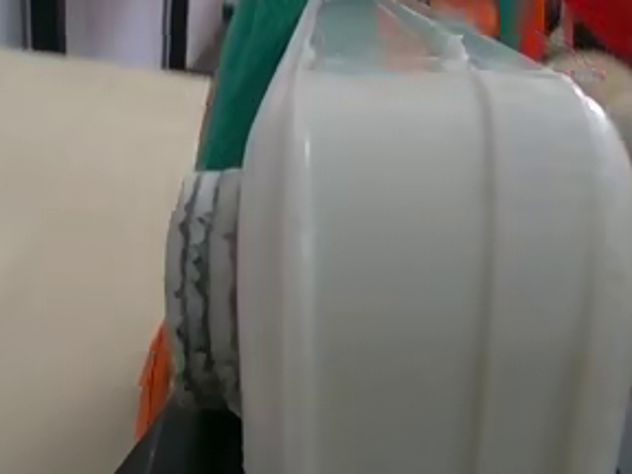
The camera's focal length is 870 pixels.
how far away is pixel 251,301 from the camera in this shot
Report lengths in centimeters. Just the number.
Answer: 6
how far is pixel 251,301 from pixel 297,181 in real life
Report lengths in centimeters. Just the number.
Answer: 1
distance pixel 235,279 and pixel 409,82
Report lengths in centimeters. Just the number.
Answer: 2
